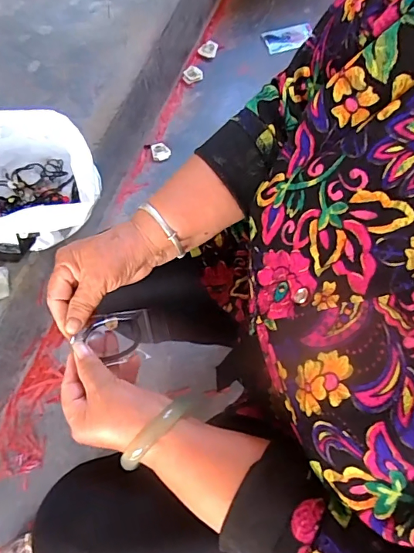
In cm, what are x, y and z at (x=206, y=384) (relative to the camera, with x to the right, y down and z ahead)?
(-0.2, 21.3, 85.9)

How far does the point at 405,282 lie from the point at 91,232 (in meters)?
0.82

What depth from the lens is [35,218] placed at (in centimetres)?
67.0

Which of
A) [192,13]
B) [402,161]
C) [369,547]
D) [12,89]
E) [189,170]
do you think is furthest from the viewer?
[192,13]

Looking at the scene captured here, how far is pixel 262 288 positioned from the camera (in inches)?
13.30

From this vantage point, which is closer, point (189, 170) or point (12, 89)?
point (189, 170)

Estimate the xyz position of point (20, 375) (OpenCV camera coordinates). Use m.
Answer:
(-0.360, 0.191, 0.822)

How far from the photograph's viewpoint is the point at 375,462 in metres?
0.25

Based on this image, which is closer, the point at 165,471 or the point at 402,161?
the point at 402,161

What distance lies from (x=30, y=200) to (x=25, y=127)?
5.25 inches

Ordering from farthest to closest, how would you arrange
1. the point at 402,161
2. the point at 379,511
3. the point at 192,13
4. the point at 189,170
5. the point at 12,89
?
1. the point at 192,13
2. the point at 12,89
3. the point at 189,170
4. the point at 379,511
5. the point at 402,161

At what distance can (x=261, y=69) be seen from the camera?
3.888ft

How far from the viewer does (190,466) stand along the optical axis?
32.3 cm

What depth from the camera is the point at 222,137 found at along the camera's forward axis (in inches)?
17.26

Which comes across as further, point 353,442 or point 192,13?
point 192,13

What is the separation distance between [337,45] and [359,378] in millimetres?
215

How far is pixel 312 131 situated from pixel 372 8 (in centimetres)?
7.6

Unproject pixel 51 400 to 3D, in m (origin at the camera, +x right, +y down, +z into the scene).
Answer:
(-0.303, 0.241, 0.831)

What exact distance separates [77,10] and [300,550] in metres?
1.10

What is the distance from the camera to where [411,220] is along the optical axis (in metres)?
0.23

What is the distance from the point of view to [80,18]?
38.31 inches

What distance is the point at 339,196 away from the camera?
270 millimetres

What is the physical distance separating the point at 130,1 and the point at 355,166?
958 millimetres
